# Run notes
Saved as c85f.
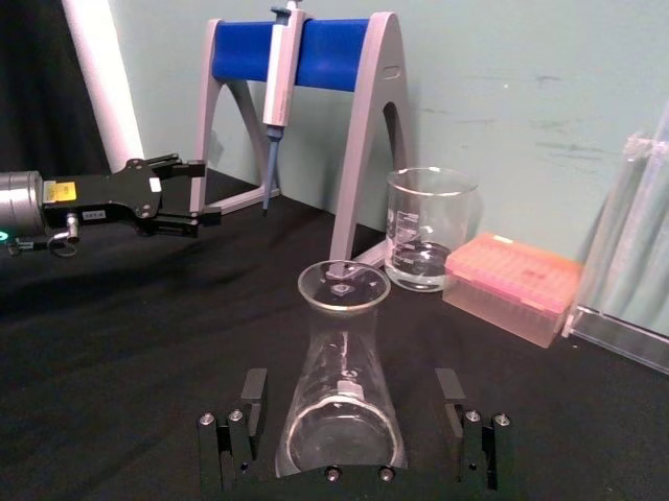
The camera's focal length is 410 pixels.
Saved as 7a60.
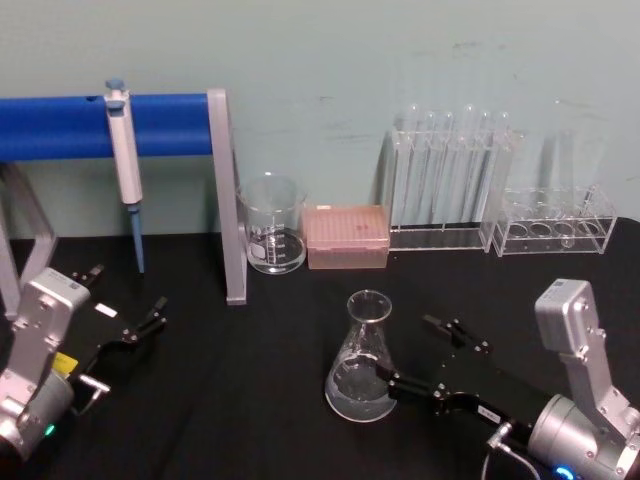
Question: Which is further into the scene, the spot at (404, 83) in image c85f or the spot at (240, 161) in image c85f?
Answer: The spot at (240, 161) in image c85f

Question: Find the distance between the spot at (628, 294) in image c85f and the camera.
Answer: Around 39 cm

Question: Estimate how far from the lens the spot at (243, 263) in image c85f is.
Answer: Around 51 cm

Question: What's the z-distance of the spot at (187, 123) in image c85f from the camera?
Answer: Around 87 cm

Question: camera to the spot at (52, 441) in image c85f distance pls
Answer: Around 29 cm

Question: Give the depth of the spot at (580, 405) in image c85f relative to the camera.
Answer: Around 32 cm

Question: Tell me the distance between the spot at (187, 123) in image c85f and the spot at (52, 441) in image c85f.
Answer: Around 71 cm

